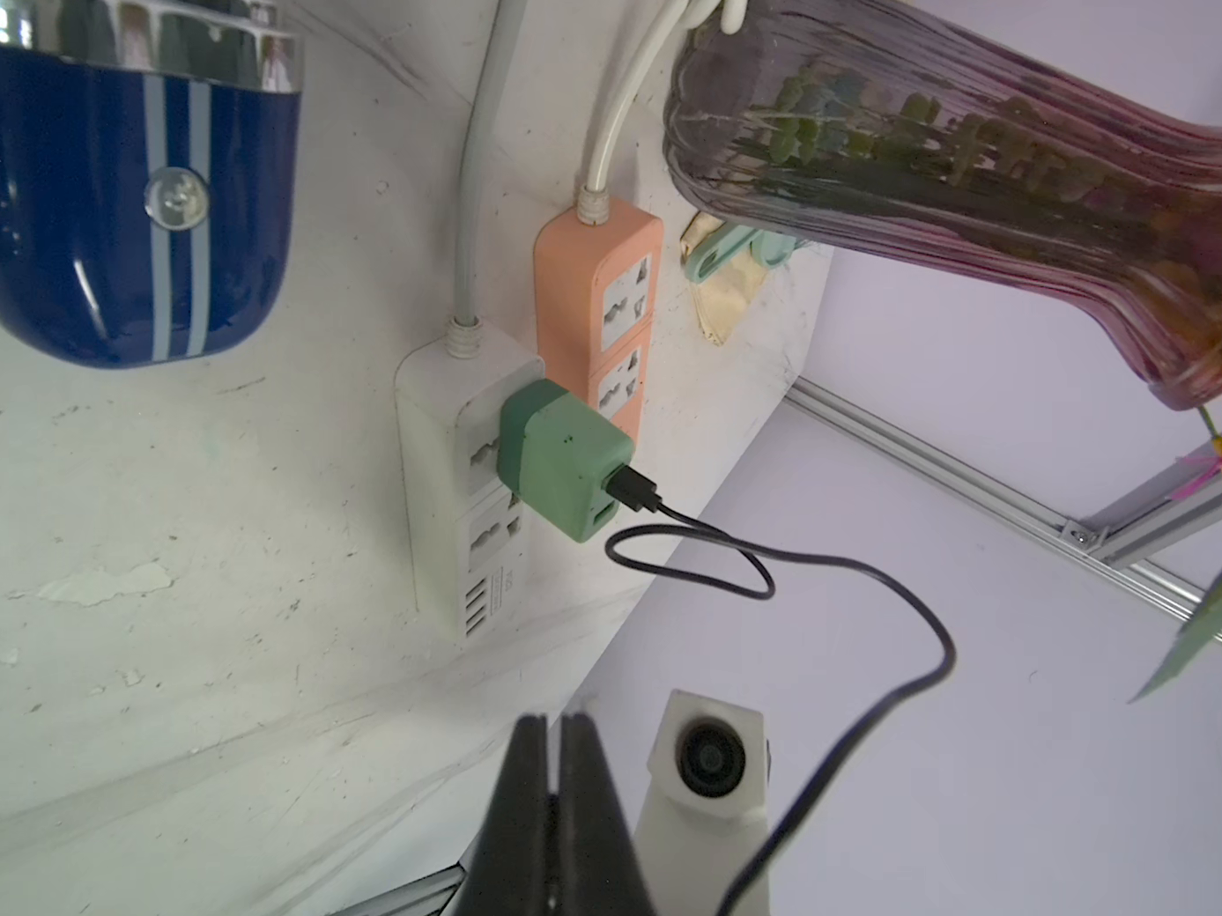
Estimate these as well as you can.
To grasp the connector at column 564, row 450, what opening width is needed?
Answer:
Maybe 2.0 inches.
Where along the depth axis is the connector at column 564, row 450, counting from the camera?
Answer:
Estimated at 8.3 inches.
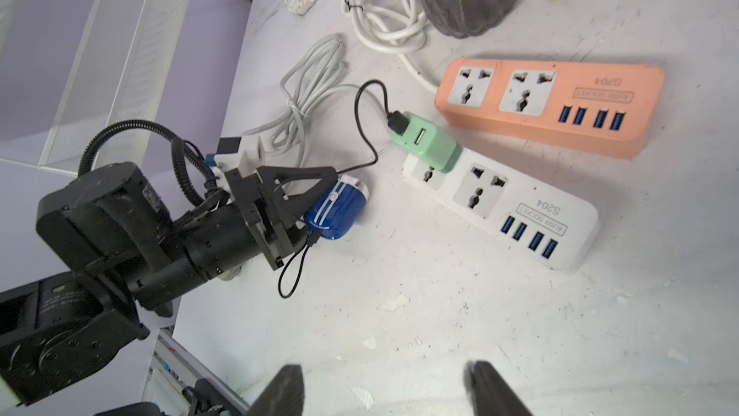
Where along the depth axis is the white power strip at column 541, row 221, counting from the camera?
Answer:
Estimated at 8.4 inches.
